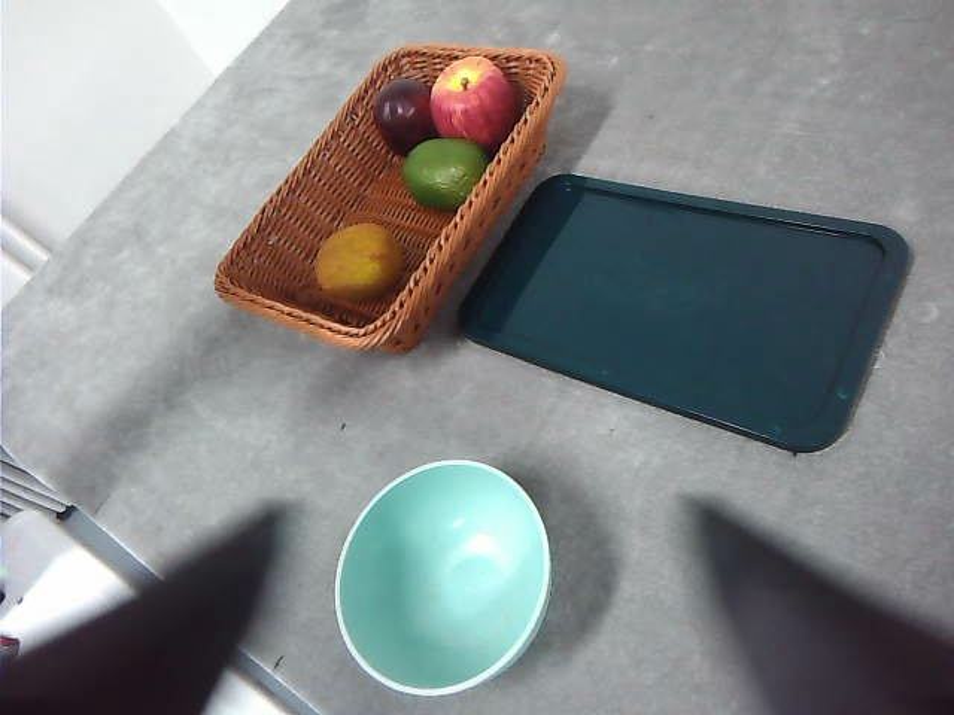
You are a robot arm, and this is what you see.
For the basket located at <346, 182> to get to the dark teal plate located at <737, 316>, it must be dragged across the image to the right.
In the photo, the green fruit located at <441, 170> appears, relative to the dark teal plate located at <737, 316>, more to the left.
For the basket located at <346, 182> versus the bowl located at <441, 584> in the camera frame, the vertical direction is up.
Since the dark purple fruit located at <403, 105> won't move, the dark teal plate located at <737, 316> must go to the left in the image to meet it.
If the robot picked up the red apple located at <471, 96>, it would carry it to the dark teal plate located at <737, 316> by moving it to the right in the frame.
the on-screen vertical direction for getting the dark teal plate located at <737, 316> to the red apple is up
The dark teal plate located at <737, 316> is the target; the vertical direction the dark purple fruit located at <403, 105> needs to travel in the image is down.
